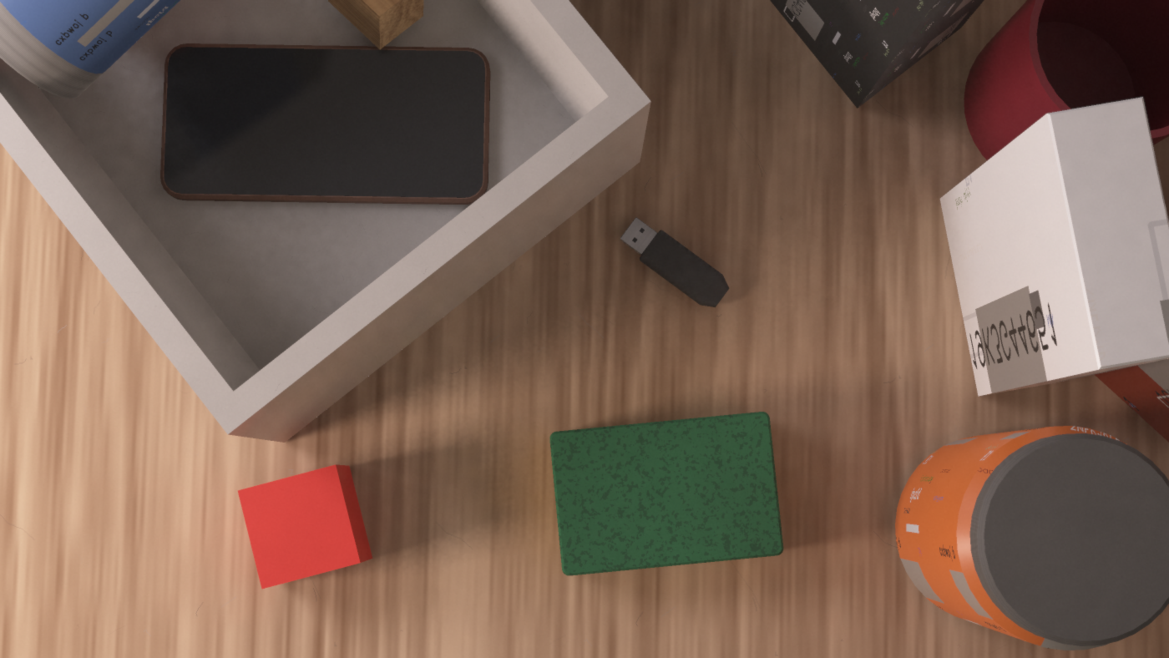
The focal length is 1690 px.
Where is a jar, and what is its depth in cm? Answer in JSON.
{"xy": [1039, 535], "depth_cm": 59.4}
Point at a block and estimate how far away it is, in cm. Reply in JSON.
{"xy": [305, 525], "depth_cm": 69.8}
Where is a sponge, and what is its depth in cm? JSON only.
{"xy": [665, 493], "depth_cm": 70.5}
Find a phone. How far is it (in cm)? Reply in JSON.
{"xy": [326, 124], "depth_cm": 74.4}
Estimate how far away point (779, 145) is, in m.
0.755
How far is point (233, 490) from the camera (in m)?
0.741
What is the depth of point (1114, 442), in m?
0.598
